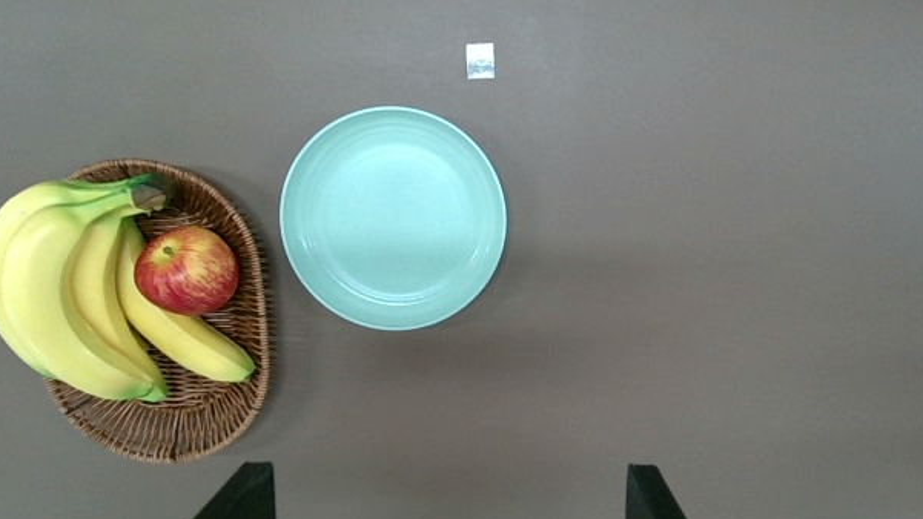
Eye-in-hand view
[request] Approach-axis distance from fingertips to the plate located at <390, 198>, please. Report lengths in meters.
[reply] Roughly 0.379 m.
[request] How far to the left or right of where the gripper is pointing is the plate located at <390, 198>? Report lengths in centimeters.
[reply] It comes to 7.9 cm left.
